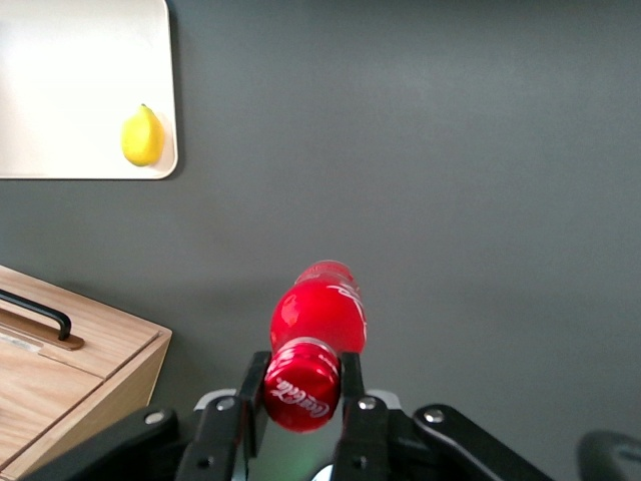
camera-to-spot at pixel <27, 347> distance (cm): 47
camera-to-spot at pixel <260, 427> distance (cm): 13
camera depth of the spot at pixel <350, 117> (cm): 56
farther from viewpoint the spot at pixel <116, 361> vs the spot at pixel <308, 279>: spot at pixel <116, 361>
